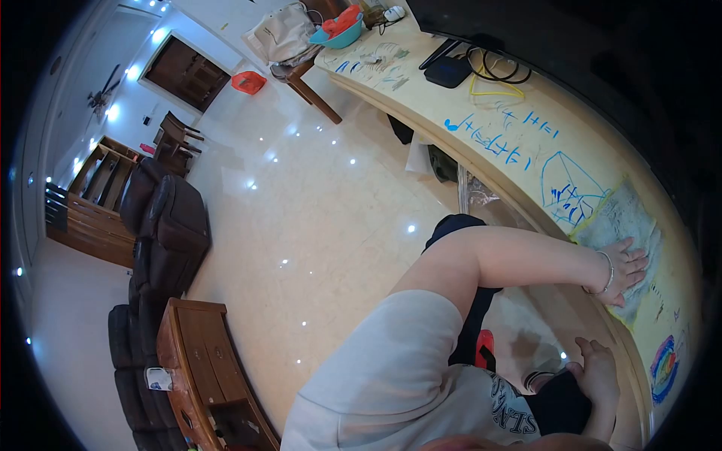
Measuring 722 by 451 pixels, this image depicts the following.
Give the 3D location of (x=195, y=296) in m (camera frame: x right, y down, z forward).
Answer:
(-1.518, 0.603, 1.614)

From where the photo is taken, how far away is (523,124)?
33.8 cm

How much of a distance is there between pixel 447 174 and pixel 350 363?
2.597 ft

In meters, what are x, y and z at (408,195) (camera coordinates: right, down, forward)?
(0.188, -0.142, 0.937)

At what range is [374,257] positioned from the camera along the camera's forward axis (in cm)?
94.6

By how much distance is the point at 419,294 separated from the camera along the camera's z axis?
0.677ft

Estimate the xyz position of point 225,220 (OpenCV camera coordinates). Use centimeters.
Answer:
(-113.0, -7.6, 165.9)

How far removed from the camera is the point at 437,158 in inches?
30.54

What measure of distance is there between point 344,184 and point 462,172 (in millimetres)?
579

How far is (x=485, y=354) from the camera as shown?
50.7 cm

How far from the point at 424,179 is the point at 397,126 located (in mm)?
332

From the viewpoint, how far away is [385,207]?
974 mm

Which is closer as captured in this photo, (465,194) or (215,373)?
(465,194)

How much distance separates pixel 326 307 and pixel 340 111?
1.14 metres

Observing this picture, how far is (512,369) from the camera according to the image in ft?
1.83

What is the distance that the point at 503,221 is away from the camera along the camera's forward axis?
72.1 cm

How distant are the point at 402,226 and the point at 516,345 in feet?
2.10

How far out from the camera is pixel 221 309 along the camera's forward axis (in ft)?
4.34

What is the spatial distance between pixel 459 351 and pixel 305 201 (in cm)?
109.3
